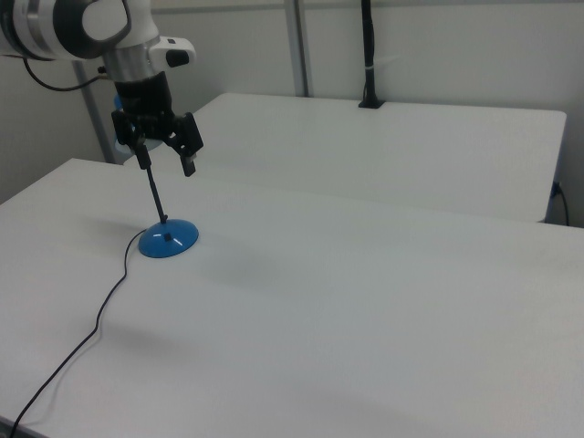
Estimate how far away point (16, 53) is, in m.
0.72
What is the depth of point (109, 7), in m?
0.69
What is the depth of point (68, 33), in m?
0.66
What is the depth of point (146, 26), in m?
0.77
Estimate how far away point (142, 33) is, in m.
0.76
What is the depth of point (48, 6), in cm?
65.3
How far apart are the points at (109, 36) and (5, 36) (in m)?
0.14
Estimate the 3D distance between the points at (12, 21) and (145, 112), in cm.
20.6
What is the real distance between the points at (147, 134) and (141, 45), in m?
0.15
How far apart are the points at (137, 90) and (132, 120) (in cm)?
8.2
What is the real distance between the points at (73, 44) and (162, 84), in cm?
16.7
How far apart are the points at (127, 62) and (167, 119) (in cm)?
10.4
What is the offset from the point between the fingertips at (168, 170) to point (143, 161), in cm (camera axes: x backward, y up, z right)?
-0.7, 1.6, -4.3
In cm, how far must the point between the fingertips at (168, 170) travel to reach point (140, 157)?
5.1
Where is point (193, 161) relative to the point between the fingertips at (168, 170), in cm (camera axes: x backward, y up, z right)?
3.3, 1.0, 4.8
